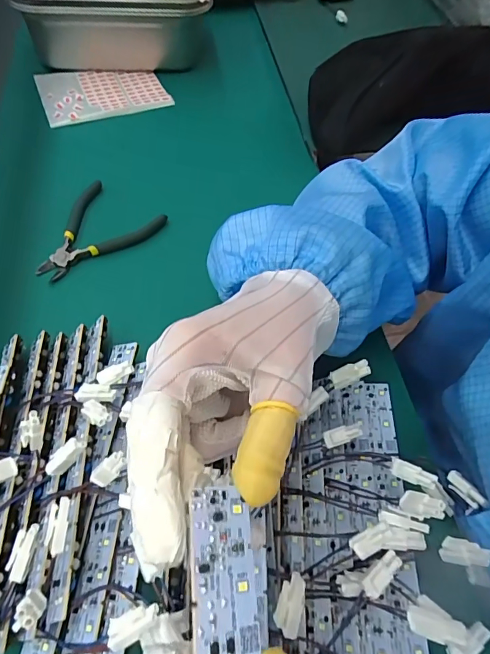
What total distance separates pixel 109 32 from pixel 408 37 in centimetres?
35.8

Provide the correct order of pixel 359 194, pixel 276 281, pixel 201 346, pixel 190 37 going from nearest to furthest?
pixel 201 346, pixel 276 281, pixel 359 194, pixel 190 37

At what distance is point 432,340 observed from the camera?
38.1 cm

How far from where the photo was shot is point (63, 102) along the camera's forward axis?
508 mm

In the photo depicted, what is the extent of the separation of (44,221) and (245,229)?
330 mm

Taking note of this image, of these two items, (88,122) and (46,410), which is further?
(88,122)

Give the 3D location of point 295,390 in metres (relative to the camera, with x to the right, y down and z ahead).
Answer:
(0.020, 0.025, 0.176)

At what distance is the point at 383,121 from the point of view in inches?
18.50

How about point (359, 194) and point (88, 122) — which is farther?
point (88, 122)

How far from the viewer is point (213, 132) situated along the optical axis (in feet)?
1.828

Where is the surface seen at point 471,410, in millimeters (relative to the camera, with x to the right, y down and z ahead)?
(138, 50, 271)

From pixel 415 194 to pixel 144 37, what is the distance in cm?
41.1

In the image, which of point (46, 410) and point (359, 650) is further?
point (46, 410)

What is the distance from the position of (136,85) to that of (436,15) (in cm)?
49.2

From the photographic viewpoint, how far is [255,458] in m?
0.161

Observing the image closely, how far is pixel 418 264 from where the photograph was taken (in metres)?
0.349

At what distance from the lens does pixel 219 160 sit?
1.883 ft

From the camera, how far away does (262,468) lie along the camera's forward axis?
0.160 m

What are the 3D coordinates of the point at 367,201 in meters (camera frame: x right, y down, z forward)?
(0.088, -0.093, 0.312)

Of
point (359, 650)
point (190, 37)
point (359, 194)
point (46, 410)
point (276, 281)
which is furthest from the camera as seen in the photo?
point (190, 37)

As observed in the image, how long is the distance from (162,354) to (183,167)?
46.2 centimetres

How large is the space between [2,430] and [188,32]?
1.671 feet

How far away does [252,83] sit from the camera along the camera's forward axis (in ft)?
1.863
